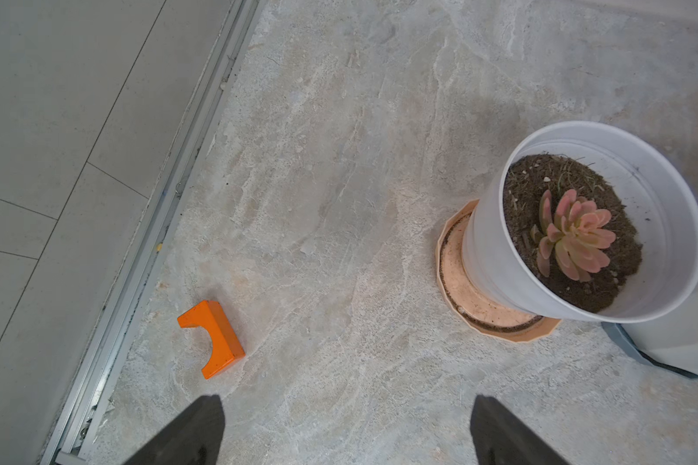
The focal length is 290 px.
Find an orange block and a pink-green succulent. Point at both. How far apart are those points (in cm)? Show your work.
Orange block: pixel (206, 315), depth: about 26.4 cm
Pink-green succulent: pixel (573, 233), depth: about 20.8 cm
Difference in the image plane: about 29.6 cm
Depth difference = 26.4 - 20.8 = 5.6 cm
Distance = sqrt(difference in the image plane^2 + depth difference^2) = sqrt(29.6^2 + 5.6^2) = 30.1 cm
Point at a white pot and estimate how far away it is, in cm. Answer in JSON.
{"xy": [651, 190], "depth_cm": 21.0}
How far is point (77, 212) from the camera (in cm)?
28.6
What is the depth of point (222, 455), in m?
0.264
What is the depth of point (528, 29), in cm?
37.7
